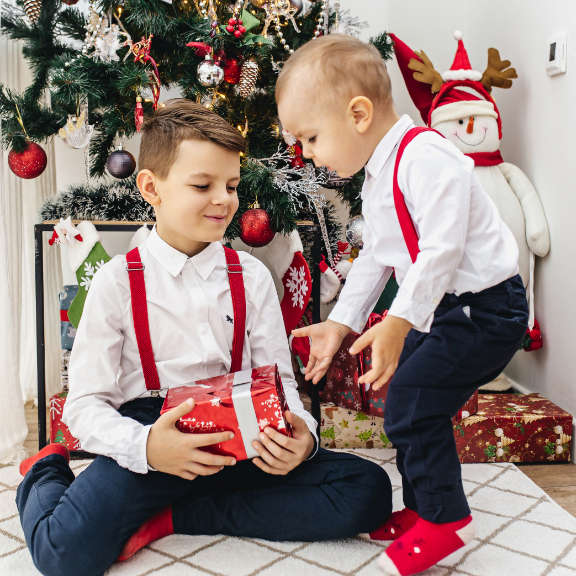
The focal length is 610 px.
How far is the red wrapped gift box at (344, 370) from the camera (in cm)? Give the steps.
Opposite edges: (351, 330), (351, 409)
Actual span ~ 17.9 cm
Apparent span = 409 - 330 = 79 px
Depth = focal length * actual span / apparent span = 610 * 17.9 / 79 = 138.2 cm
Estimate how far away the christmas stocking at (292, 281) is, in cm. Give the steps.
Opposite edges: (276, 234), (298, 322)
Actual span ~ 21.3 cm
Apparent span = sqrt((298 - 276)**2 + (322 - 234)**2) = 91 px
Depth = focal length * actual span / apparent span = 610 * 21.3 / 91 = 142.8 cm
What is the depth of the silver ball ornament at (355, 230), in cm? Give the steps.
Opposite edges: (357, 215), (355, 248)
Actual span ~ 8.1 cm
Apparent span = sqrt((357 - 355)**2 + (248 - 215)**2) = 33 px
Depth = focal length * actual span / apparent span = 610 * 8.1 / 33 = 149.7 cm
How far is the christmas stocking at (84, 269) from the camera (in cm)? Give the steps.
Opposite edges: (55, 224), (78, 324)
Actual span ~ 22.0 cm
Apparent span = sqrt((78 - 55)**2 + (324 - 224)**2) = 103 px
Depth = focal length * actual span / apparent span = 610 * 22.0 / 103 = 130.3 cm
